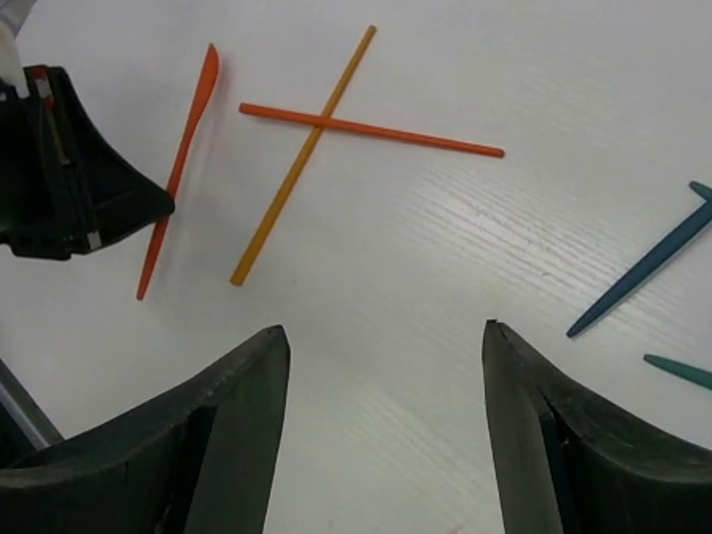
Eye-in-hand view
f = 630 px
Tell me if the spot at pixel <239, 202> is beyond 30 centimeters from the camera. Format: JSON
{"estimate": true}
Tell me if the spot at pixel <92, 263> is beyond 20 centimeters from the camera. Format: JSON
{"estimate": true}
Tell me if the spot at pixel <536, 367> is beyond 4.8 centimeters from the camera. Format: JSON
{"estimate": true}
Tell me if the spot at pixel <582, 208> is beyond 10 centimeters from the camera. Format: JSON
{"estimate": true}
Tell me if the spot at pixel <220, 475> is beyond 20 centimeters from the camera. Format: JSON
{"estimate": false}
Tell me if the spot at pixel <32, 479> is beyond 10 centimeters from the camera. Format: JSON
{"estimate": false}
